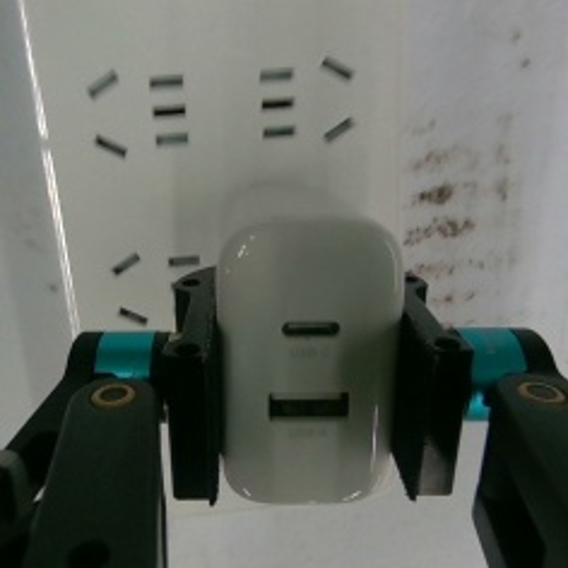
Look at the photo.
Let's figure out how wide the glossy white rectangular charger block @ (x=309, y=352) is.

Approx. 2.8 cm

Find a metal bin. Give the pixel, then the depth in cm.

Not visible

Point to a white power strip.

(x=213, y=109)

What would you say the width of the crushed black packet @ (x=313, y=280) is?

Crushed black packet not visible

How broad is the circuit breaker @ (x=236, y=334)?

No circuit breaker visible

